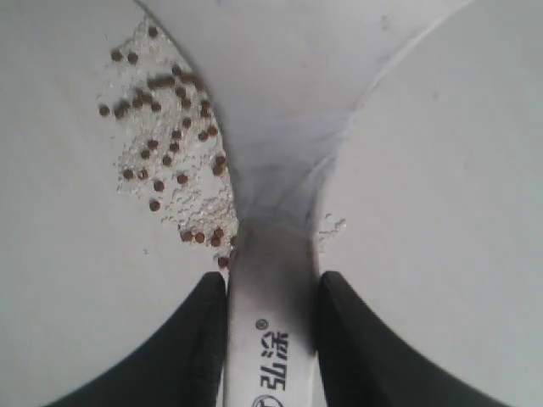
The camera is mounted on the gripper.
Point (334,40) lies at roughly 9.4 cm from the camera.
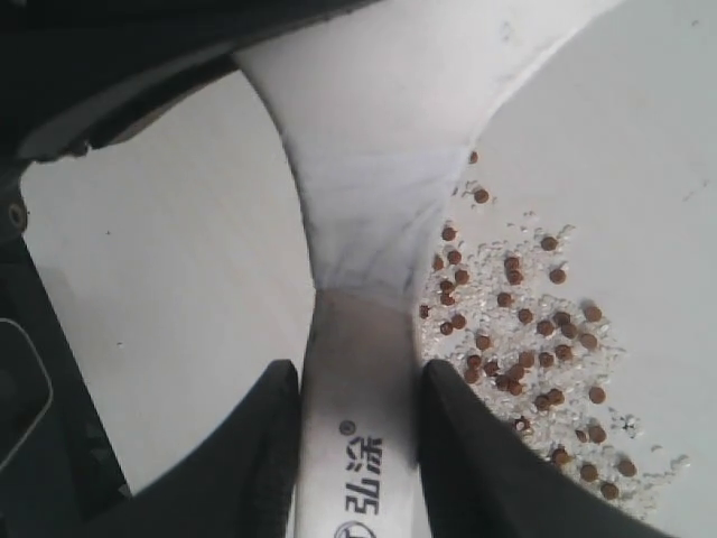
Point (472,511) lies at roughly 7.4 cm from the camera.
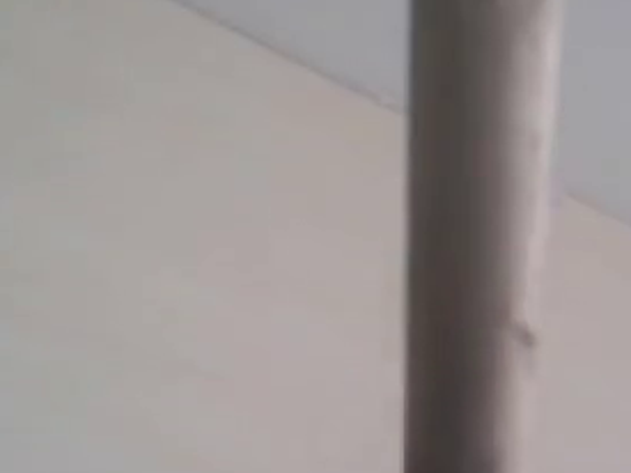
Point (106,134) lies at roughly 40.8 cm from the camera.
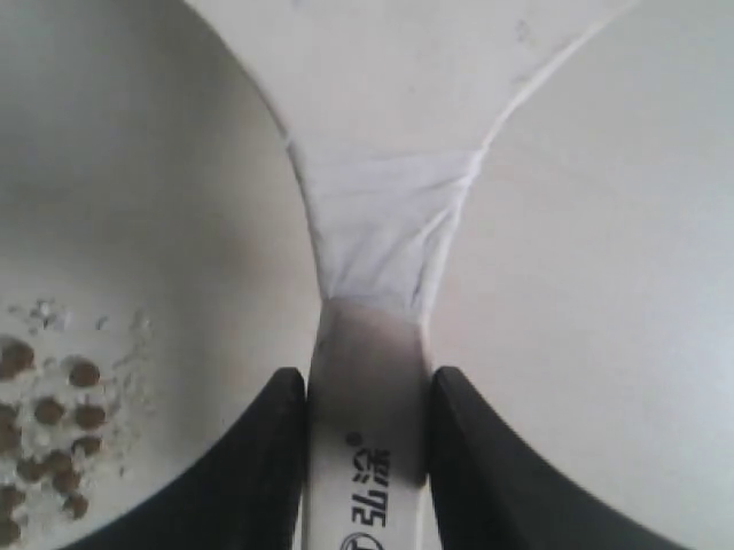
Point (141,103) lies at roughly 14.1 cm from the camera.
